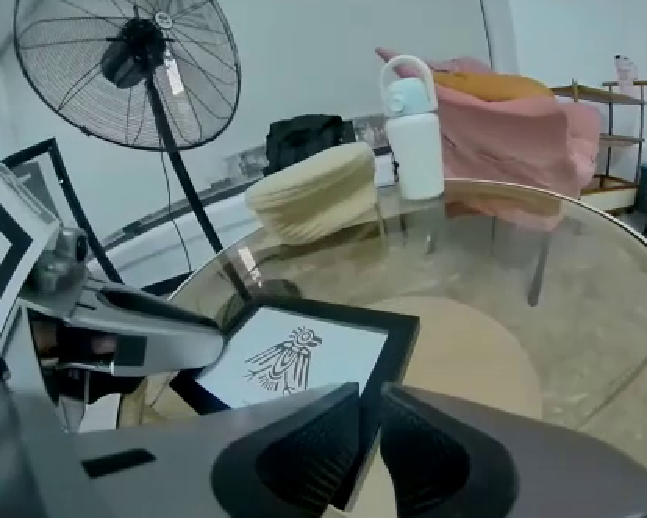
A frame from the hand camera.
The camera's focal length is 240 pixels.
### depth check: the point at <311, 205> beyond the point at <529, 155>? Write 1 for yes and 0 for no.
0

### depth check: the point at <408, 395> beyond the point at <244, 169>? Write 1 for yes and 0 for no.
0

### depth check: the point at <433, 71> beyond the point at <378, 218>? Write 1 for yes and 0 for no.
1

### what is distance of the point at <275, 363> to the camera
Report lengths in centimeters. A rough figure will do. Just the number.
14

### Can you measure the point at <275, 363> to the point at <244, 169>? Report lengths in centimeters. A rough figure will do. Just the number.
137

